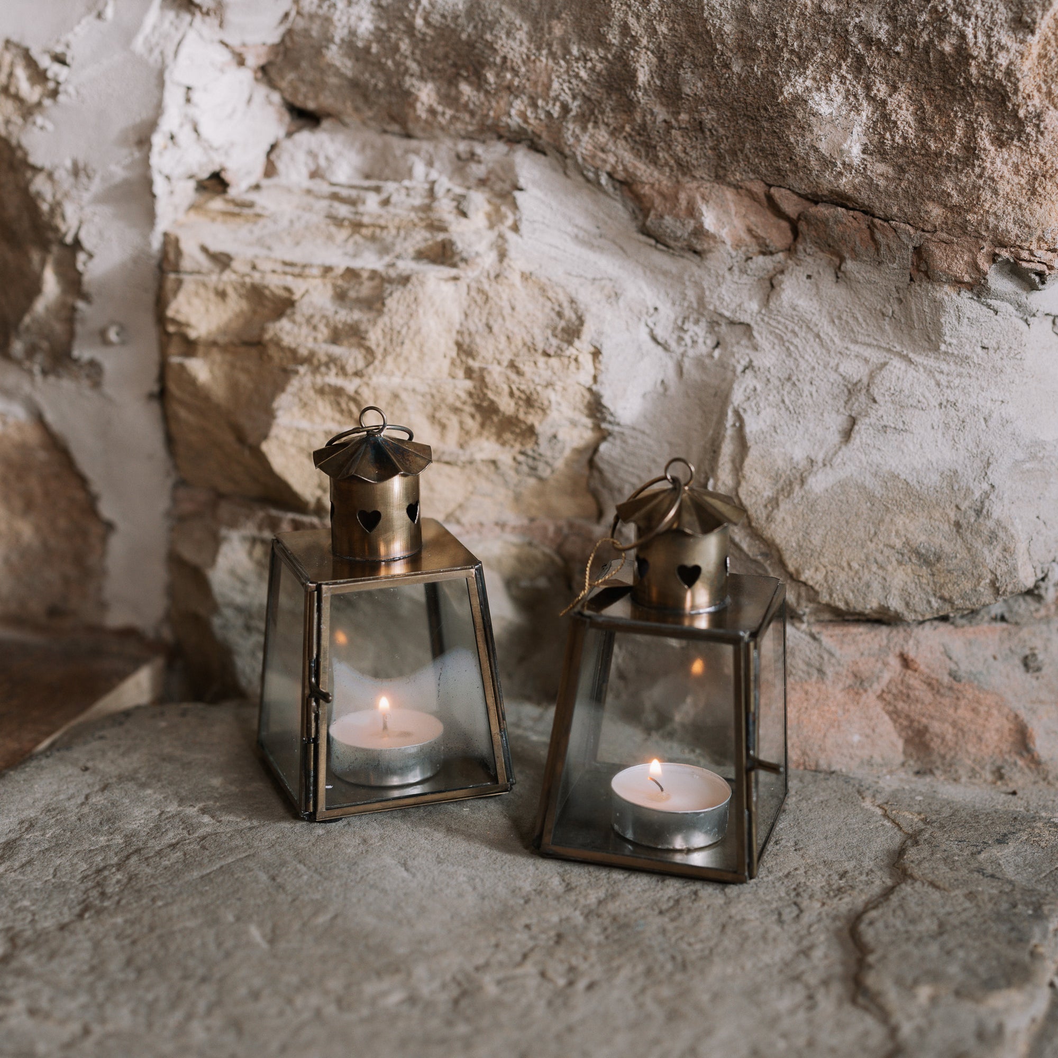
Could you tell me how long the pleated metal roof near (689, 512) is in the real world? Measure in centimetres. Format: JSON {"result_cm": 4.1}
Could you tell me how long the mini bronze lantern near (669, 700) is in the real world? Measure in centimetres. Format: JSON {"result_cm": 13.1}
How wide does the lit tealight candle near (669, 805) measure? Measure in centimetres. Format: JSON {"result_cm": 3.8}
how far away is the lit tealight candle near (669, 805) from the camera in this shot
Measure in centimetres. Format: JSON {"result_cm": 51.0}
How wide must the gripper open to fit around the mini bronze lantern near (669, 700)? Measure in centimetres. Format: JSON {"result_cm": 7.4}
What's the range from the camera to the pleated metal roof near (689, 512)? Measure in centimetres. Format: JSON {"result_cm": 49.3}
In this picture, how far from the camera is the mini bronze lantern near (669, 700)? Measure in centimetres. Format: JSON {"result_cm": 53.8}
